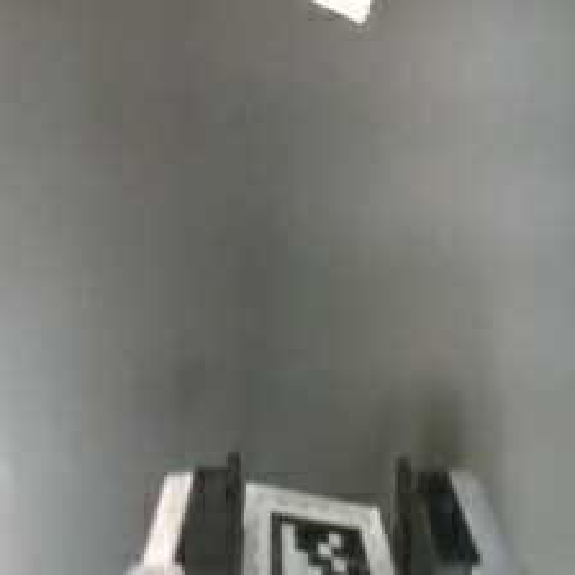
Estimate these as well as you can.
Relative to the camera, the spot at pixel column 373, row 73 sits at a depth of 16 centimeters.
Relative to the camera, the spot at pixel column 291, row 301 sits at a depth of 17 centimeters.
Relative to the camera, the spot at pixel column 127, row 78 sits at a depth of 15 centimeters.
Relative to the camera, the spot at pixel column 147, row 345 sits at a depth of 16 centimeters.
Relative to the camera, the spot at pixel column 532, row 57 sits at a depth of 17 centimeters.
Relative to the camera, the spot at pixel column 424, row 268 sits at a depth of 17 centimeters.
